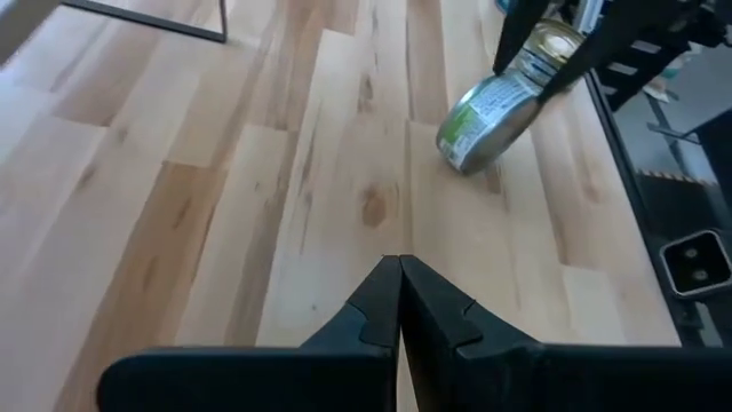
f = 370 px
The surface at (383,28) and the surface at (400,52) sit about 3.9 centimeters from each other.
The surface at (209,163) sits 26.6 centimeters from the camera.
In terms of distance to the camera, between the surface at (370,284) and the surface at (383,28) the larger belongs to the surface at (383,28).
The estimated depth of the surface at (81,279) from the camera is 20.9 centimeters.
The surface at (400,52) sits 38.4 centimeters from the camera.
